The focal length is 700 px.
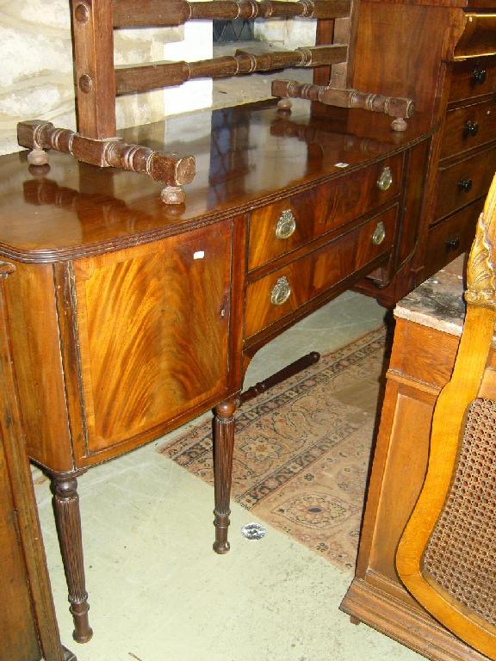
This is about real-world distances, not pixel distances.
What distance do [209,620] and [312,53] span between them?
2021mm

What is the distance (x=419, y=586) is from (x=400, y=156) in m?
1.42

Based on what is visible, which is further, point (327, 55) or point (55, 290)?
point (327, 55)

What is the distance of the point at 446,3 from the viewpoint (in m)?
2.70

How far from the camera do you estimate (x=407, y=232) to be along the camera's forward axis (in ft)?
8.87

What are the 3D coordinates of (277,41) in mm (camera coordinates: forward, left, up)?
(3252, -139, 1347)

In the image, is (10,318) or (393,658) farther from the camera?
(393,658)

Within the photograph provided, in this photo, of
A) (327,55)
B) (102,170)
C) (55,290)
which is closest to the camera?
(55,290)

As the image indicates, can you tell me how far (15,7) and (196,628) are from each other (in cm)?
180

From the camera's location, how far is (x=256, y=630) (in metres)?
1.90

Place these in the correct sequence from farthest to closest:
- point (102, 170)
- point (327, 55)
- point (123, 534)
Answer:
point (327, 55), point (123, 534), point (102, 170)

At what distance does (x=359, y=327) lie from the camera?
3.54 meters

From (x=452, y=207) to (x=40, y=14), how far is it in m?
2.04

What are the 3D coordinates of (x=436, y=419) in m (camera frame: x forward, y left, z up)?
(1.46, -0.39, -0.19)

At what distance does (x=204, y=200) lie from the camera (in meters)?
1.64

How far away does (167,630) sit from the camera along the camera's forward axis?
188 cm

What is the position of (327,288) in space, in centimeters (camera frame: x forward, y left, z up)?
(221, -25, 13)

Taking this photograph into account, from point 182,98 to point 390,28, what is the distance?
942mm

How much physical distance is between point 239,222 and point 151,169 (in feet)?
0.80

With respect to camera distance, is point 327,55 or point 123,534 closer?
point 123,534

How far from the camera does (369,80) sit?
9.75 feet

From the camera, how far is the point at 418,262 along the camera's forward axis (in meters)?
3.23

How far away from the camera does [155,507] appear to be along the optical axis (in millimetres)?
2309
